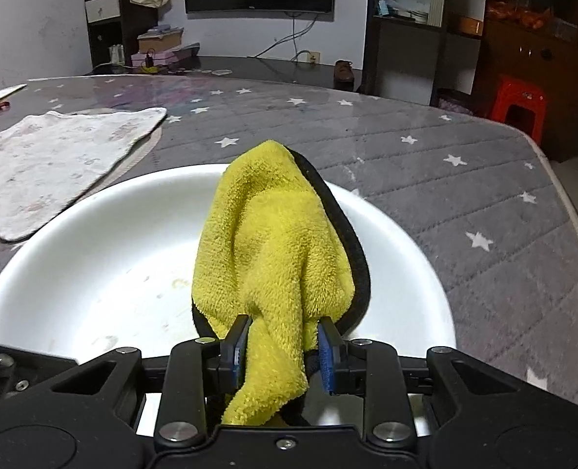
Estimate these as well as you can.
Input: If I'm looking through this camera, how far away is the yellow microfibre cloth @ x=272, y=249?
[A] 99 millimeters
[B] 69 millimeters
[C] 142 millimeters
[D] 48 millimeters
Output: [C] 142 millimeters
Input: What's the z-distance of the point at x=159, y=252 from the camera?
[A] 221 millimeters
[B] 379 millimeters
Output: [A] 221 millimeters
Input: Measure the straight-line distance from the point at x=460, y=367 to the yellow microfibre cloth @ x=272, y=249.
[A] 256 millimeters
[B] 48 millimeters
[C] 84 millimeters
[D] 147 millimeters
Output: [C] 84 millimeters
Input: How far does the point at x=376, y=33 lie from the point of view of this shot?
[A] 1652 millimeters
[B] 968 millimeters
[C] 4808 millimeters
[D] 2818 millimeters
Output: [A] 1652 millimeters
